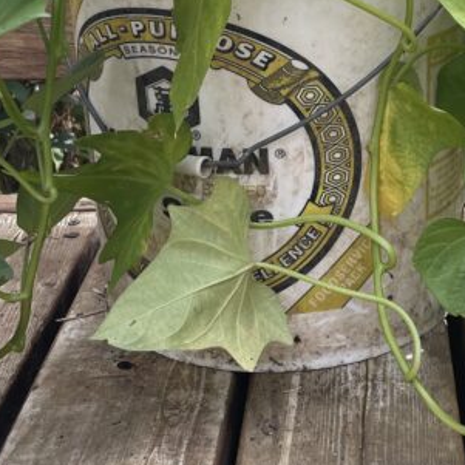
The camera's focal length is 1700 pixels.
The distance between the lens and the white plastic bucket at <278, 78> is 1.21 meters.
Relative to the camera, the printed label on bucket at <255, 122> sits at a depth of 1.22 meters.
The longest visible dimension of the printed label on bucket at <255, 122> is 0.26 meters.
